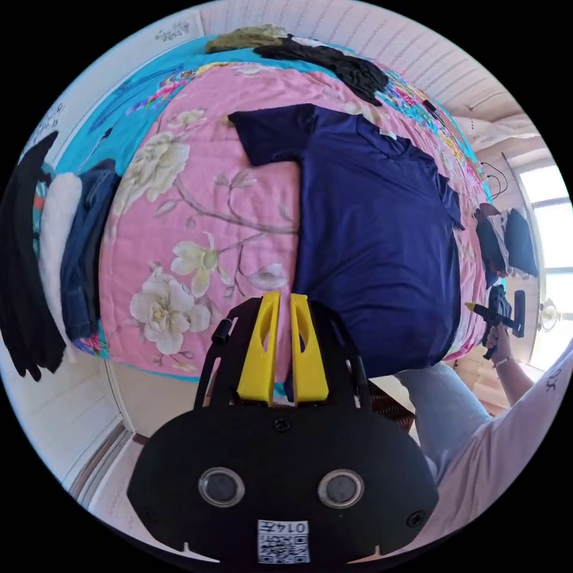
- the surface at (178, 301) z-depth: 8.2 inches.
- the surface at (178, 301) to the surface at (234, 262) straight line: 3.9 inches.
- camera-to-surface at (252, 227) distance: 8.9 inches.
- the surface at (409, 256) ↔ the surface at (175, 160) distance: 19.2 inches.
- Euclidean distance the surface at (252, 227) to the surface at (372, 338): 10.8 inches.
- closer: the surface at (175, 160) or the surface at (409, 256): The surface at (175, 160).
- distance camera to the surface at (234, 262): 8.9 inches.
